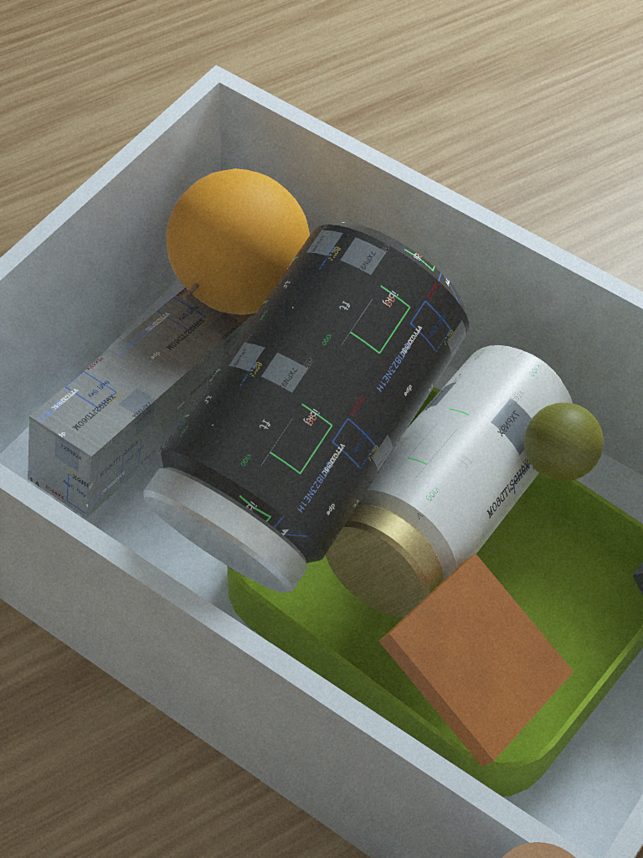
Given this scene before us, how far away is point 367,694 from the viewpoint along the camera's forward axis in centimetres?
71.2

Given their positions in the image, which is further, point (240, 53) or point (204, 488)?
point (240, 53)

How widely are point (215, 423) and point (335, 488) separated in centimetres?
5.6

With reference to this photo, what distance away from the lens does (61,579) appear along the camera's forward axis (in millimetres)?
689

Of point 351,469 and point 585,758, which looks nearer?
point 351,469

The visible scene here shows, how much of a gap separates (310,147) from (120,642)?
0.885 ft

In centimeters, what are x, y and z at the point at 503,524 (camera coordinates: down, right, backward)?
(4.8, 9.2, -78.9)

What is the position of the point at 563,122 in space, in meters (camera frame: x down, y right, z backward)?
(-0.189, 0.150, -0.964)

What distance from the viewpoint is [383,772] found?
0.616m

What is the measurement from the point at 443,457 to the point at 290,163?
205 millimetres

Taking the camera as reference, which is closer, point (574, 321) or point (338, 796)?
point (338, 796)

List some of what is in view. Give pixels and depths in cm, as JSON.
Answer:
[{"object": "box", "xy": [128, 402], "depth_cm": 72.4}, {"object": "jar", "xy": [309, 404], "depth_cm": 63.2}]

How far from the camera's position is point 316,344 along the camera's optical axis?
0.639 m

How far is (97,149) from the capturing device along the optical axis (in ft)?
3.070

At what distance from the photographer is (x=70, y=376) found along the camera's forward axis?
828 millimetres

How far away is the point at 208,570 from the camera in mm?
771

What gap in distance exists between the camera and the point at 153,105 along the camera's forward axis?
959 millimetres

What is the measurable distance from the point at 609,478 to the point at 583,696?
0.128 meters
